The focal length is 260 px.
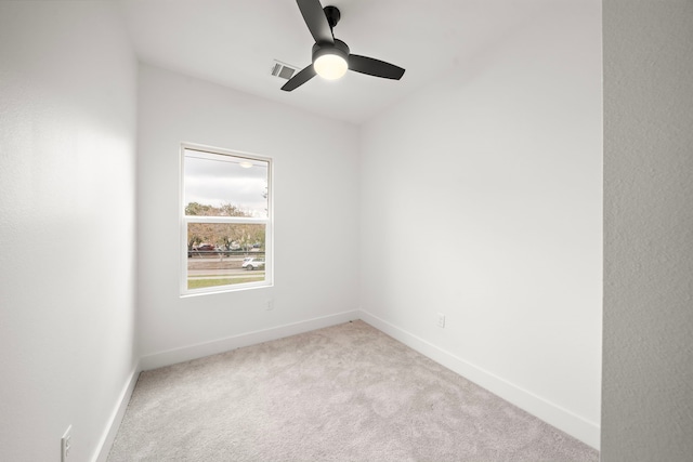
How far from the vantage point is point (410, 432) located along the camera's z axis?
1.67 meters

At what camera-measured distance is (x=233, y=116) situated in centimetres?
276

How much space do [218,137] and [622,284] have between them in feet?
10.00

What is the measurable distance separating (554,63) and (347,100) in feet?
6.13

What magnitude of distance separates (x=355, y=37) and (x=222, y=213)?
209 centimetres

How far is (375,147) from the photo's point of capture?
133 inches

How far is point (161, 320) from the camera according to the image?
2432mm

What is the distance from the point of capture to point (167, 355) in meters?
2.44

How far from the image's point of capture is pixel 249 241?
3004 millimetres

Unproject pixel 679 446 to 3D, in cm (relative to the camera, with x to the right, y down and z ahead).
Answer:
(74, 48, 59)

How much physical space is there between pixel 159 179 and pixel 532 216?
3.11 metres

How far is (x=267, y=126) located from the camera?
2965 mm

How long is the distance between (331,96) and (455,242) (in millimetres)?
2010

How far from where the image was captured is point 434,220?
8.55ft

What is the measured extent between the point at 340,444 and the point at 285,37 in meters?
2.83

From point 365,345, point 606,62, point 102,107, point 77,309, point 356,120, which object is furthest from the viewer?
point 356,120

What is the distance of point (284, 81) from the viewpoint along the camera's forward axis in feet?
8.62

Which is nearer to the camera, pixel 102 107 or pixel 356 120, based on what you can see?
pixel 102 107

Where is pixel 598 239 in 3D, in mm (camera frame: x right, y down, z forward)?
(1484, 51, 1555)

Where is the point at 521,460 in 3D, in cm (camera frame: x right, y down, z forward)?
(97, 128, 147)

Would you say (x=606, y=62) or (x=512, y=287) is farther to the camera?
(x=512, y=287)

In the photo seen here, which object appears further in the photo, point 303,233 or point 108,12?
point 303,233

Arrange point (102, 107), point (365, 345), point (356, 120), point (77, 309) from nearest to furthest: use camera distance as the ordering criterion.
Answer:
point (77, 309) → point (102, 107) → point (365, 345) → point (356, 120)
